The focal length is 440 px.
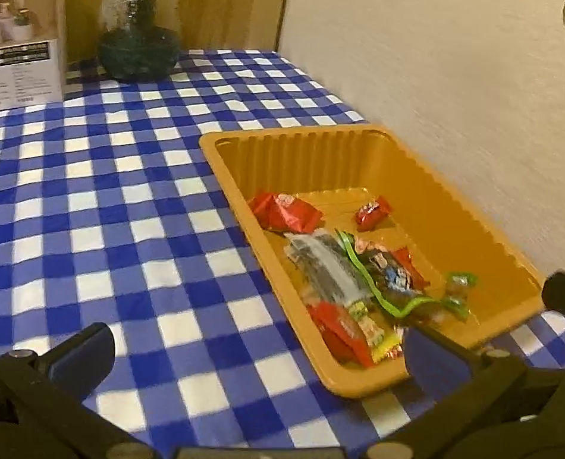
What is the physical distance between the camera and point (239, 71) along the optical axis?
69.2 cm

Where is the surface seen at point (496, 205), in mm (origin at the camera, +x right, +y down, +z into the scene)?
(242, -26, 459)

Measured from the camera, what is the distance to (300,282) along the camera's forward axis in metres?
0.361

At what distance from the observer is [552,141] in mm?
380

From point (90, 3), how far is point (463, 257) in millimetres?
637

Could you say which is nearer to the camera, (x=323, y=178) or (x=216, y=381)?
(x=216, y=381)

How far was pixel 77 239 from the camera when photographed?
357 mm

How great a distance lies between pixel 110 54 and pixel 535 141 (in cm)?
56.0

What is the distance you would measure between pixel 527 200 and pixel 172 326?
37.2cm

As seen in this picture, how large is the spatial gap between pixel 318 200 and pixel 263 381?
22.0 centimetres

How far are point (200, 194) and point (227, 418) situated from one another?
0.778 ft

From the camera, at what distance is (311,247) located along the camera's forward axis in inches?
14.25

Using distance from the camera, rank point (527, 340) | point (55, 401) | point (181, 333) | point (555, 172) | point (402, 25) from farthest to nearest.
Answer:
point (402, 25) → point (555, 172) → point (527, 340) → point (181, 333) → point (55, 401)

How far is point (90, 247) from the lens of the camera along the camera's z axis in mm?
352

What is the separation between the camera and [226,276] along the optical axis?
357 millimetres

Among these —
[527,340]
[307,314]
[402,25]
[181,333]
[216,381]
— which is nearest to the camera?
[307,314]

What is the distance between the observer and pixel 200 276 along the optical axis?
0.352m

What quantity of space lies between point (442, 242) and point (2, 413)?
386mm

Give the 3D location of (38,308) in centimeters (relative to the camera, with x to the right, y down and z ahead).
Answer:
(-18.2, 6.1, 29.6)

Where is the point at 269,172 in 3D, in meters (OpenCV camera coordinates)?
(-0.012, -0.055, 0.432)

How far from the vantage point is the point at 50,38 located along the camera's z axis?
0.475m

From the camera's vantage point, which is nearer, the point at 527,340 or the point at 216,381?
the point at 216,381

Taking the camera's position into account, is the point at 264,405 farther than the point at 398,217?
No
